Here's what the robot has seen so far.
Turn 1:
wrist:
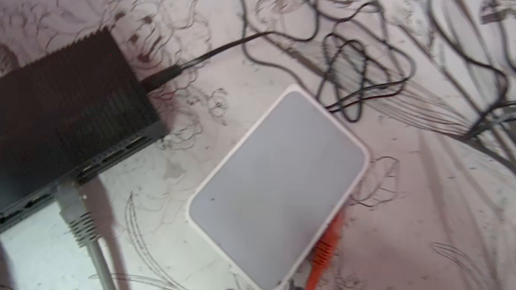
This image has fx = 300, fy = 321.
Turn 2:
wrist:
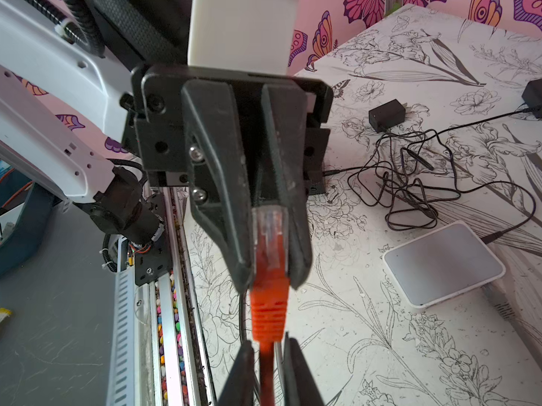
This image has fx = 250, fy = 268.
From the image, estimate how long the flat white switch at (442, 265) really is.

4.2 inches

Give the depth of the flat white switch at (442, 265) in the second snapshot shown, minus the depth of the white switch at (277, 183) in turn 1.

4.2 inches

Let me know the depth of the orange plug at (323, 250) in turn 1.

7.1 inches

